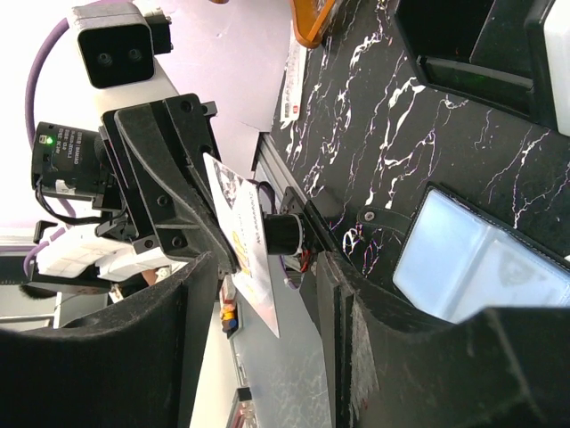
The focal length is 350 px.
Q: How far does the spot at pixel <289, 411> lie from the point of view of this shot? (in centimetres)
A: 58.4
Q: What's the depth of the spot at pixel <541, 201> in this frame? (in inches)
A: 8.6
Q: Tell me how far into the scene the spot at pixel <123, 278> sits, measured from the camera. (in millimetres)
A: 535
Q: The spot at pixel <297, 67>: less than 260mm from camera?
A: no
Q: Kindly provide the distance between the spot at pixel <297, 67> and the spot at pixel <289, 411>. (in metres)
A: 0.578
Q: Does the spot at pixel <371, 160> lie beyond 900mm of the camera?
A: no
